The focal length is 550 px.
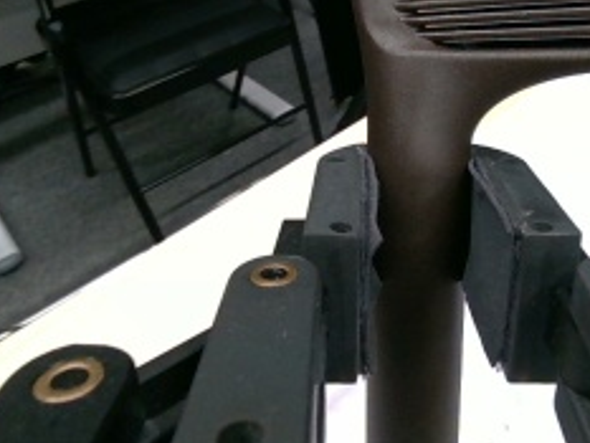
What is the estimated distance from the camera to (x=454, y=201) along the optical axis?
0.095 m

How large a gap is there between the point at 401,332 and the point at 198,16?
3.616 ft

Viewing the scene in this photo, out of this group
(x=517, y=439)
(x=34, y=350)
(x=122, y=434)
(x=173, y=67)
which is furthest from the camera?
(x=173, y=67)

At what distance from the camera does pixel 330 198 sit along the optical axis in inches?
3.48

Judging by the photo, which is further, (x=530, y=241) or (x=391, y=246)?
(x=391, y=246)

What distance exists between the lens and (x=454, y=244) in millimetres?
98

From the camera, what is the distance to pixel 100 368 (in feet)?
0.219

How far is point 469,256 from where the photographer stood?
9.6cm

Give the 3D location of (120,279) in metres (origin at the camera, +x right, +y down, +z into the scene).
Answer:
(-0.107, 0.036, 0.367)

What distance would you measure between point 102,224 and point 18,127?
54.5cm

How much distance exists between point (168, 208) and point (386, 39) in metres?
1.268

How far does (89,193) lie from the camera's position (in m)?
1.425

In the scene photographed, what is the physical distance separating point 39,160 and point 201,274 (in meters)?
1.345

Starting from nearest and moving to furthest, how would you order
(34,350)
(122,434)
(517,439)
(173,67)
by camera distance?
1. (122,434)
2. (517,439)
3. (34,350)
4. (173,67)

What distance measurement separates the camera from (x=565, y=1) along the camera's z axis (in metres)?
0.083

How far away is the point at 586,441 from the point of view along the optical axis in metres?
0.067

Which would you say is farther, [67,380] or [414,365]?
[414,365]

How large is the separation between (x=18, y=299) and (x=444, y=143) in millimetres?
1279

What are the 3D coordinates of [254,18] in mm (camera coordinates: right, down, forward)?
(-76, -398, 1078)

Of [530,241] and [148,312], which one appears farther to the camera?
[148,312]

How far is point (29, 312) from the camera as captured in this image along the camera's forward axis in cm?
119.1

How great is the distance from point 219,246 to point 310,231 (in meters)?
0.301

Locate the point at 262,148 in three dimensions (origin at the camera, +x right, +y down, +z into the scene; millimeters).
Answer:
(-80, -193, 1452)
